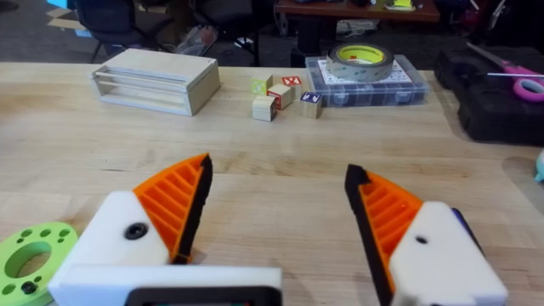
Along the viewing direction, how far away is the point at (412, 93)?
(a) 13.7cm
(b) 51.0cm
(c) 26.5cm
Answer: b
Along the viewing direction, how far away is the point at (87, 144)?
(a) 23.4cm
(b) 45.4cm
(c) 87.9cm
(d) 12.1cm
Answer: b
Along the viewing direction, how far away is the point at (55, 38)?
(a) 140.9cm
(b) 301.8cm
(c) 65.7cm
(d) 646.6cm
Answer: b
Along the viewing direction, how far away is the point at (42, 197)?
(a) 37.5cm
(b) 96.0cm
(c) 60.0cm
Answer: a
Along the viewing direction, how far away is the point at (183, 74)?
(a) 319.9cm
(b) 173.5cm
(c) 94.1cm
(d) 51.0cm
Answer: d
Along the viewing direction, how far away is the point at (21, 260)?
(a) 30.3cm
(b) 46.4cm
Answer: a
